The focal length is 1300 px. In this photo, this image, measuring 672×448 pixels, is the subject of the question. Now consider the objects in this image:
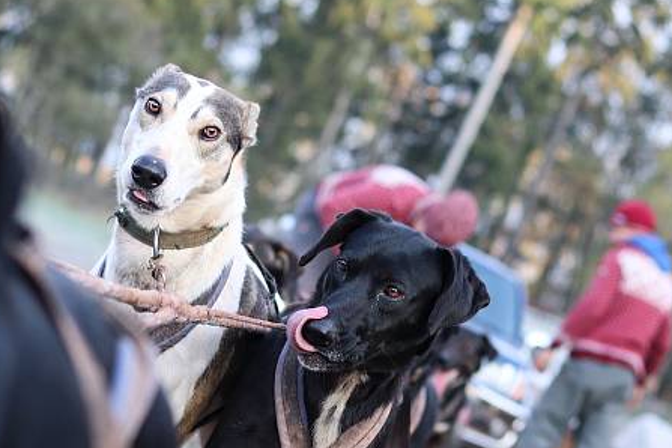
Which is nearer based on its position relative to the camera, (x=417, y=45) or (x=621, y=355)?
(x=621, y=355)

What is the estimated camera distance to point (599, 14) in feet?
122

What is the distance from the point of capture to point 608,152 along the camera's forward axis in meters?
45.0

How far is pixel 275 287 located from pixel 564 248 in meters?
40.4

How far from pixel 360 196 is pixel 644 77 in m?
37.1

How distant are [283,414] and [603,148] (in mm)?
42024

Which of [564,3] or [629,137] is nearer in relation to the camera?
[564,3]

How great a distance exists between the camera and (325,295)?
4.16 metres

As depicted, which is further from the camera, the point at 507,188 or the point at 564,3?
the point at 507,188

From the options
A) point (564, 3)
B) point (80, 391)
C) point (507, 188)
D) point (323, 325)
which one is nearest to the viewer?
point (80, 391)

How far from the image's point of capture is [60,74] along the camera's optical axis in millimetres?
34433

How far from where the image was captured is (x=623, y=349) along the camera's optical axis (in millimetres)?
10930

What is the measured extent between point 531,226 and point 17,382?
44404 millimetres

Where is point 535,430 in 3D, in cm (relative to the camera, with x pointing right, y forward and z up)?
(181, 1175, -187)

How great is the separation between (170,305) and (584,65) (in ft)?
119

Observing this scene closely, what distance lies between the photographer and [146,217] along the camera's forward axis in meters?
4.39

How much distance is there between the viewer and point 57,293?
5.74ft

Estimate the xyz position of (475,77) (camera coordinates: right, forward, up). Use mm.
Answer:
(4605, 43148, 4821)

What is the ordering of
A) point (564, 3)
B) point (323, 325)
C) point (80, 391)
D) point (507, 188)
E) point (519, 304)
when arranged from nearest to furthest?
1. point (80, 391)
2. point (323, 325)
3. point (519, 304)
4. point (564, 3)
5. point (507, 188)

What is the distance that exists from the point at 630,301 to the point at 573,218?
111 ft

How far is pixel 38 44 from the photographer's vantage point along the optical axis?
34.6 metres

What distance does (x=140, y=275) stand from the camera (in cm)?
443

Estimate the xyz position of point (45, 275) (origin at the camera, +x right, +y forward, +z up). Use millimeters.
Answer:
(-385, 1735, -69)
